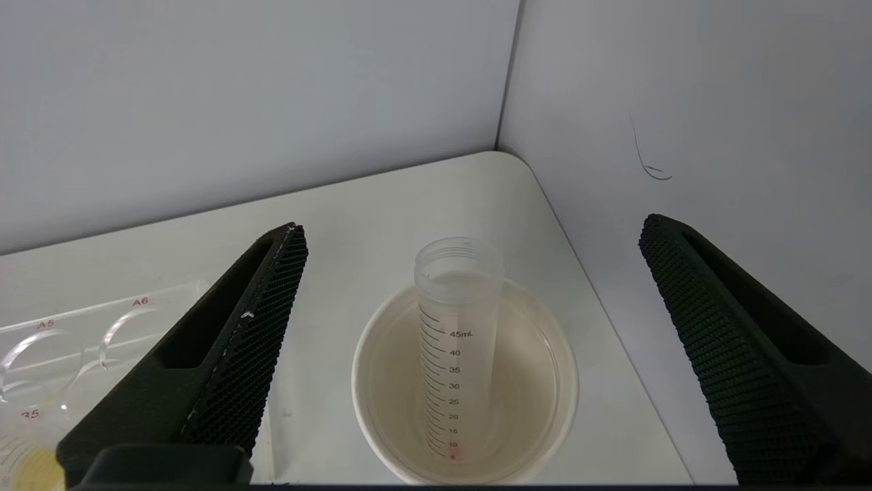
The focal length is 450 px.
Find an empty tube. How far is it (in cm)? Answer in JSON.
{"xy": [456, 341], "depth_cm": 16.5}
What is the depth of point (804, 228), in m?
0.13
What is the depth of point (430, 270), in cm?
17.3
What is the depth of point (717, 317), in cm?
9.1
